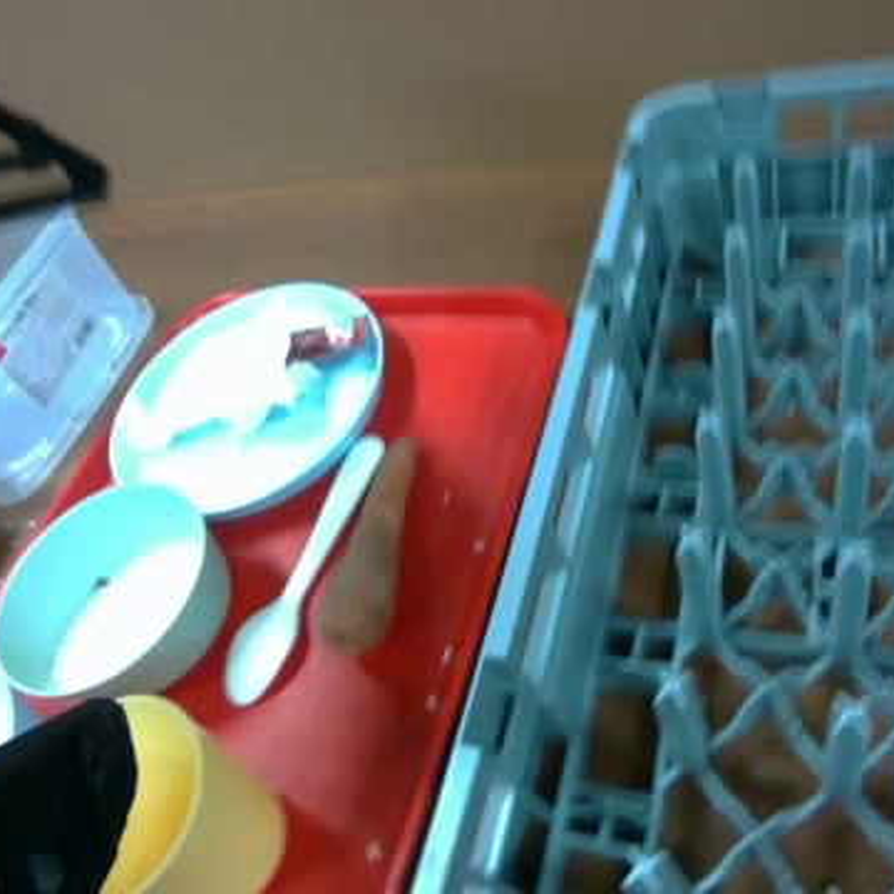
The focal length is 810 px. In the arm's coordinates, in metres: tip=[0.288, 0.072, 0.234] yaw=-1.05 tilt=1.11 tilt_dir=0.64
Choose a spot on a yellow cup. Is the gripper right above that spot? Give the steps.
Yellow cup: pixel (189, 795)
Going straight down, the gripper lands: below the image
Gap right in the image ≈ -0.164 m
Gap up in the image ≈ 0.047 m
Image right, in the arm's axes = (cos(yaw), sin(yaw)) = (cos(-1.05), sin(-1.05)) = (0.498, -0.867)
Image up, in the arm's axes = (-sin(yaw), cos(yaw)) = (0.867, 0.498)
Move = gap right × image right + gap up × image up = -0.164 × (0.498, -0.867) + 0.047 × (0.867, 0.498) = (-0.041, 0.166) m
Goal = tip + move = (0.288, 0.072) + (-0.041, 0.166) = (0.247, 0.238) m
Length of the move = √((-0.041)² + 0.166²) = 0.171 m
Lined up (within 0.02 m)? 0.171 ≥ 0.02, so no
